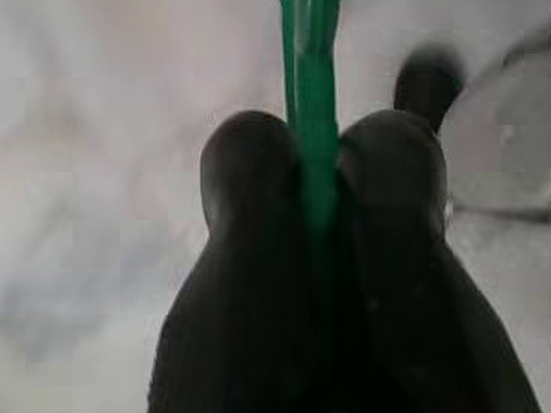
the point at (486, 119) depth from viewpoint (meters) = 0.357
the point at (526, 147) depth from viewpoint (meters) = 0.228
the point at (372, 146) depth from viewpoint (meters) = 0.083
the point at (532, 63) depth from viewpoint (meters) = 0.290
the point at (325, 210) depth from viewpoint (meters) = 0.080
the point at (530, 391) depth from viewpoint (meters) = 0.066
